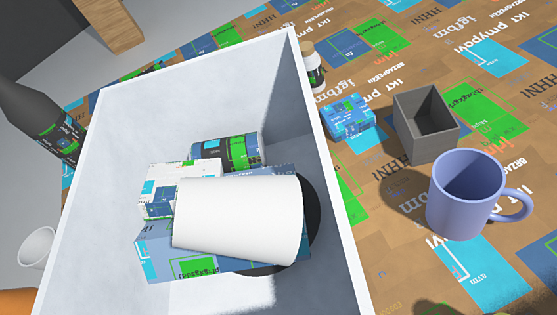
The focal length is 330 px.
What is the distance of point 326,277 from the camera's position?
1.526 feet

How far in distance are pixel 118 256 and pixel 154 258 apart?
81mm

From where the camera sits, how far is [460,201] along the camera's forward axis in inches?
14.45

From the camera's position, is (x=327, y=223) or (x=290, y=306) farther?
(x=327, y=223)

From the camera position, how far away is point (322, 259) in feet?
1.580

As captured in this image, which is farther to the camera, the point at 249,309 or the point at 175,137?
the point at 175,137

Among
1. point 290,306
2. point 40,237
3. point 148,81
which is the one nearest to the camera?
point 290,306

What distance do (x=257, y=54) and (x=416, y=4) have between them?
1.608 feet

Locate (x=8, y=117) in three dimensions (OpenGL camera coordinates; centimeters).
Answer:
(-46.7, 6.9, -57.7)

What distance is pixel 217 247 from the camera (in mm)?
282

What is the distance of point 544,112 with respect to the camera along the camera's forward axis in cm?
52.2

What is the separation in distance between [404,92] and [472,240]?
0.778ft

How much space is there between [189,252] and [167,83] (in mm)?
256

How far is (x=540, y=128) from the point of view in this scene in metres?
0.508

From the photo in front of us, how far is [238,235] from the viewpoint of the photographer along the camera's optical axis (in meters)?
0.277

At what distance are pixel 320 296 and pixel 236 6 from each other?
2.466m

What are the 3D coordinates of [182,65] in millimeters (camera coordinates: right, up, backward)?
(-136, 132, -476)

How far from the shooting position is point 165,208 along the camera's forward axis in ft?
1.267

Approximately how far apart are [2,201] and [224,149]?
206.5cm

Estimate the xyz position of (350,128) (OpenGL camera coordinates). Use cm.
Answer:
(12.5, 5.0, -58.0)

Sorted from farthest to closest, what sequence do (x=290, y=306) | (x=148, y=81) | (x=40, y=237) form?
(x=40, y=237)
(x=148, y=81)
(x=290, y=306)

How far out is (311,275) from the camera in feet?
1.550
